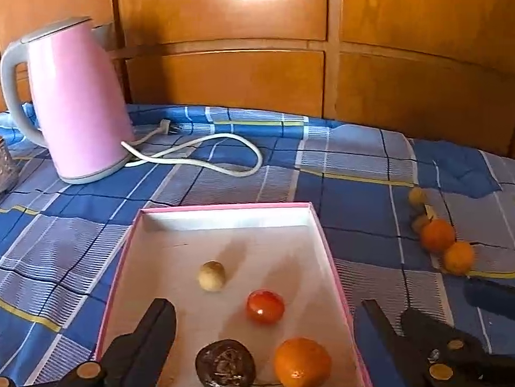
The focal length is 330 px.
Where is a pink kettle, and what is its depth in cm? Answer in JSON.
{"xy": [73, 99], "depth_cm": 38.5}
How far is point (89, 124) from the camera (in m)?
0.413
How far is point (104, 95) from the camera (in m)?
0.416
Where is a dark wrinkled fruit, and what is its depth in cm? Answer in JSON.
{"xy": [225, 366], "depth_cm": 20.9}
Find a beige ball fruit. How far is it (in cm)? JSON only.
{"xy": [211, 275], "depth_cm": 28.0}
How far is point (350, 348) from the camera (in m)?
0.231
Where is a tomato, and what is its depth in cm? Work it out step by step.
Position in the image: (266, 306)
Endpoints: (245, 300), (283, 315)
Span in pixels = sqrt((283 - 245)**2 + (315 - 300)**2) = 41 px
True span ~ 3.3 cm
Depth = focal length * true span / span in pixels = 330 * 3.3 / 41 = 26.6 cm
